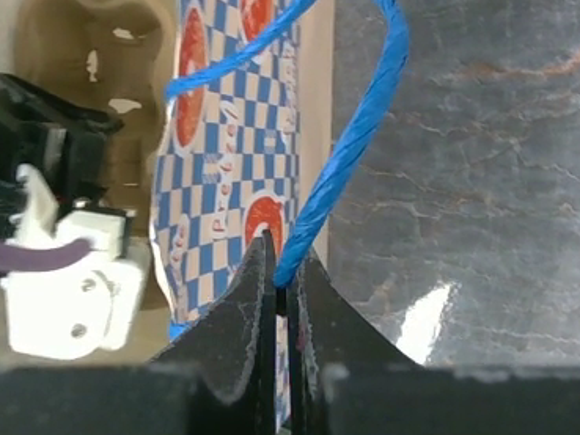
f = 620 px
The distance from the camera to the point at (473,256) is 42.1 cm.
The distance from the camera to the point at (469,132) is 41.3 cm.
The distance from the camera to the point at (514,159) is 40.8 cm.
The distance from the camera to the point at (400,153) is 42.6 cm.
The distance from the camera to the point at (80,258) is 22.3 cm.
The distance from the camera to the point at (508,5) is 39.8 cm.
